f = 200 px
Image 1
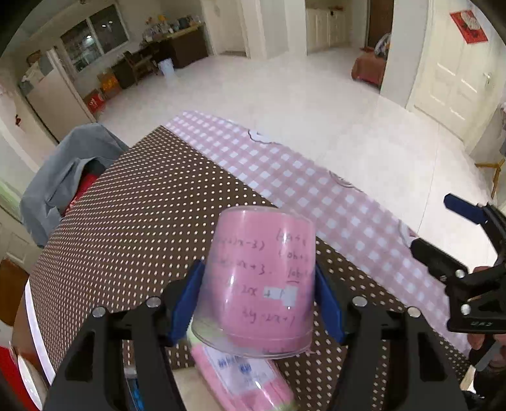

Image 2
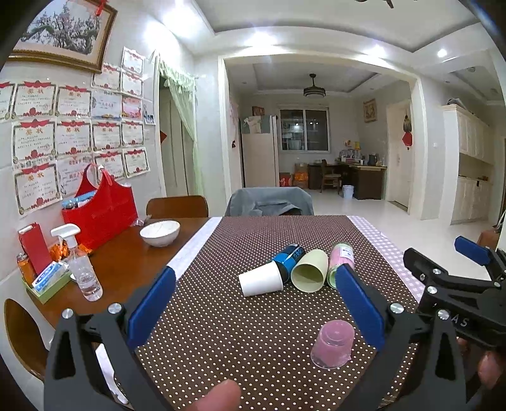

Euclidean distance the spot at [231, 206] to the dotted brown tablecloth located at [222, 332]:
90.0 centimeters
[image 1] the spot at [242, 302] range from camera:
7.8 centimeters
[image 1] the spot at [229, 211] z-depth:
10.0 centimeters
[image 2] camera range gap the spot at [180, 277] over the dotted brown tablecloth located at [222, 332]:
17.1 centimeters
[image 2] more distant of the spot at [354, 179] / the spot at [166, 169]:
the spot at [354, 179]
